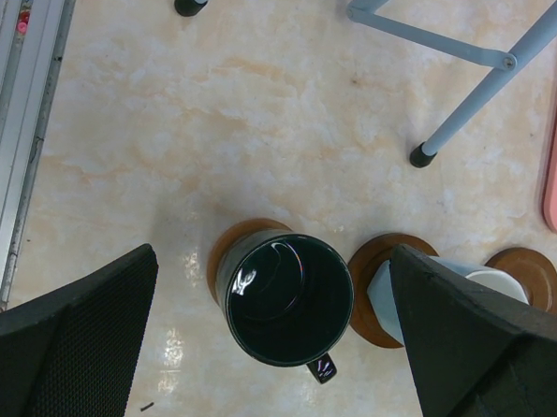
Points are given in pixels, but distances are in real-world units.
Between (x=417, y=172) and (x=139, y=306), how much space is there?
1.076 feet

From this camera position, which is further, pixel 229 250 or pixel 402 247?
pixel 229 250

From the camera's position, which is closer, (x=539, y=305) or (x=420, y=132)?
(x=420, y=132)

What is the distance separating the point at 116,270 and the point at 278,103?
0.873 ft

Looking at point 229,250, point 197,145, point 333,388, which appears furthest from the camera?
point 333,388

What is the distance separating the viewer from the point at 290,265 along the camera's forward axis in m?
0.346

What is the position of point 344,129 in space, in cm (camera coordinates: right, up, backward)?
(6.0, 7.3, -37.1)

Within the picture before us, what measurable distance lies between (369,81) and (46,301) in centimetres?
34.5

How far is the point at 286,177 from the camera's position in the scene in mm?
357

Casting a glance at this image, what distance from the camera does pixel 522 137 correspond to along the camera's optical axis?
43.1 centimetres

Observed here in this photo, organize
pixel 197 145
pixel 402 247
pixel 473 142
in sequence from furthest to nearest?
pixel 473 142, pixel 197 145, pixel 402 247

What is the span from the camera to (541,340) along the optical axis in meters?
0.067

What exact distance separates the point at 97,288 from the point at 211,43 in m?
0.281

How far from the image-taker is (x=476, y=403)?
88mm

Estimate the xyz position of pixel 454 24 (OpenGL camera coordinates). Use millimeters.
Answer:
(175, 183, -399)

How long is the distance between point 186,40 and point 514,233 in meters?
0.382

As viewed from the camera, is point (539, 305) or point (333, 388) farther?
point (539, 305)

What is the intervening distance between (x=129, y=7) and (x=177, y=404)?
0.328 m

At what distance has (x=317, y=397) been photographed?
0.378 meters

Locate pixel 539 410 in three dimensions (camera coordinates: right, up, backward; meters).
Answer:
(0.043, -0.034, -0.068)

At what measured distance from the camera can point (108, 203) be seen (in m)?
0.316

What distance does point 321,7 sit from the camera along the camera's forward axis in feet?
1.175

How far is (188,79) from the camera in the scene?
329 mm
